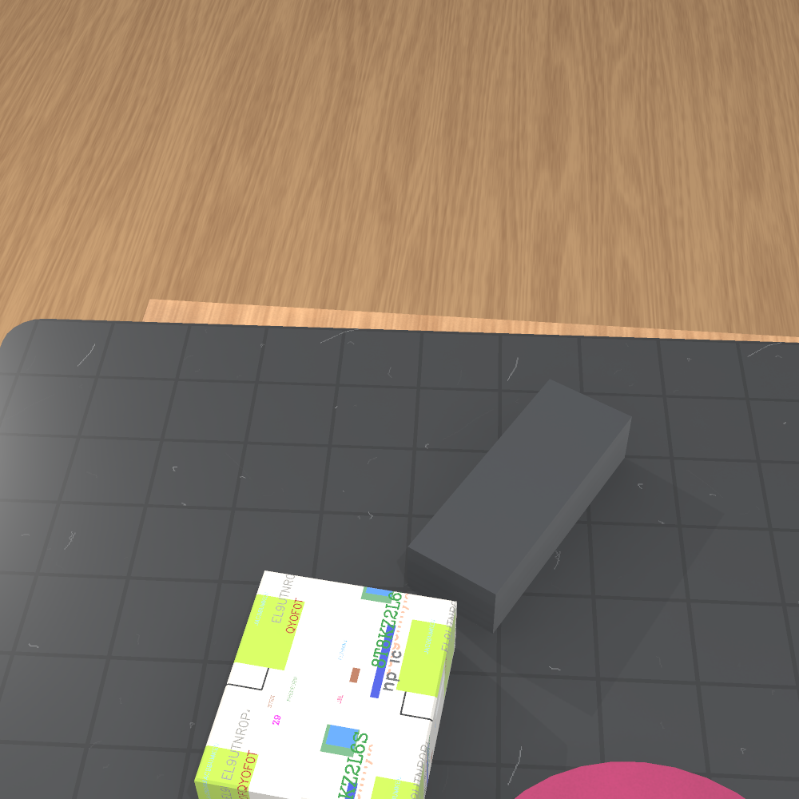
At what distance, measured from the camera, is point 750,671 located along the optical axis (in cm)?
46.3

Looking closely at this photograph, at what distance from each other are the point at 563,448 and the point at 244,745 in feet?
0.563

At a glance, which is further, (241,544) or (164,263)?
(164,263)

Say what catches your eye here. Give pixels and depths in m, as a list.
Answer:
- block (518, 504): 0.485 m

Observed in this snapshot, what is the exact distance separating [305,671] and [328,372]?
171 millimetres

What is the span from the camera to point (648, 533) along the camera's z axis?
1.661 feet

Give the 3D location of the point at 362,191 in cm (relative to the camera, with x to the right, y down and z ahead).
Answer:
(-5.2, -29.3, 182.4)

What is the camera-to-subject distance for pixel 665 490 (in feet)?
1.709

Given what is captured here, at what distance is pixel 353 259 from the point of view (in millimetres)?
1722

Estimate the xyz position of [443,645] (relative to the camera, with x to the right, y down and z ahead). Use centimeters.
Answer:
(1.5, 8.3, 43.8)

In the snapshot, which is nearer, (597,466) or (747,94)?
(597,466)

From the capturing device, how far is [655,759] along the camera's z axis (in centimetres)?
44.0

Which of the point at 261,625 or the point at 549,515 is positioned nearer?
the point at 261,625

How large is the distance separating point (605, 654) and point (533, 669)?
0.089 ft

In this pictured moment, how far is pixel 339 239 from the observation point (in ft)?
5.746

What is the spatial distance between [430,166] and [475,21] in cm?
40.4

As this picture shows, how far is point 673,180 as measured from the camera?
183.4 centimetres

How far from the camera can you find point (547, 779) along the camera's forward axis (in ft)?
1.258
